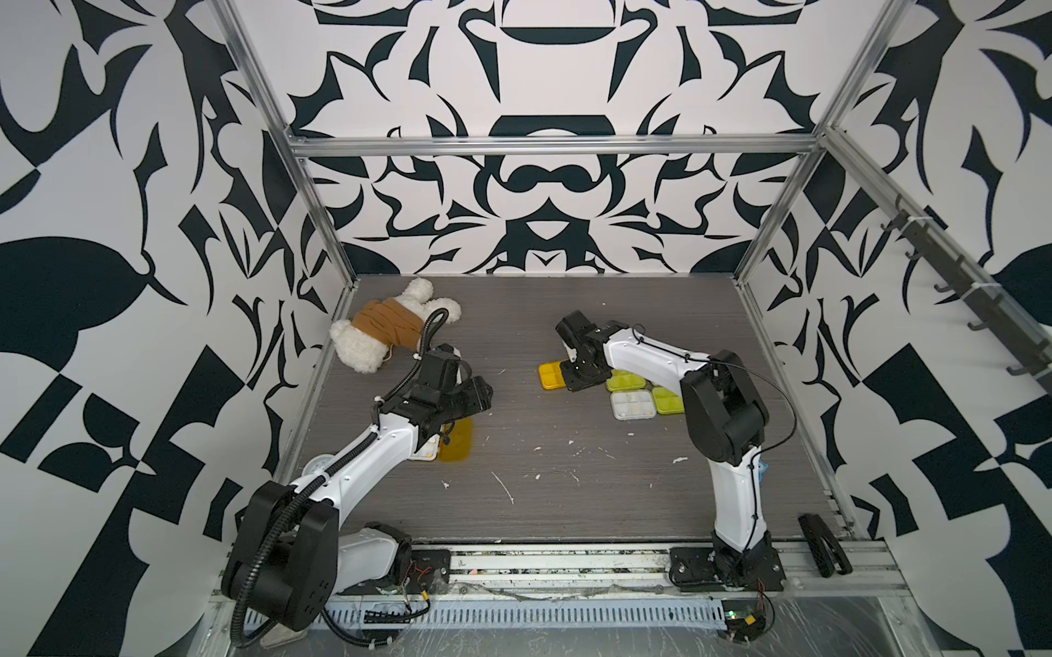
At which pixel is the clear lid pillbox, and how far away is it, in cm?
(626, 405), 96.1 cm
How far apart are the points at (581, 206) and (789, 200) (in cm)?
52.1
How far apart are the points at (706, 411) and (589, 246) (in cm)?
73.7
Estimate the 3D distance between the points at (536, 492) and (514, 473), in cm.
5.8
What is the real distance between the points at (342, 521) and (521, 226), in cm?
85.1
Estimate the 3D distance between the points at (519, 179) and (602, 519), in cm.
79.7
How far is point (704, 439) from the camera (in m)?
0.53
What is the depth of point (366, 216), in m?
1.12
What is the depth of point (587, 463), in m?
0.89
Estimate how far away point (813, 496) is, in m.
0.86
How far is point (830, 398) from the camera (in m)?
0.92
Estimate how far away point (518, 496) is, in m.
0.85
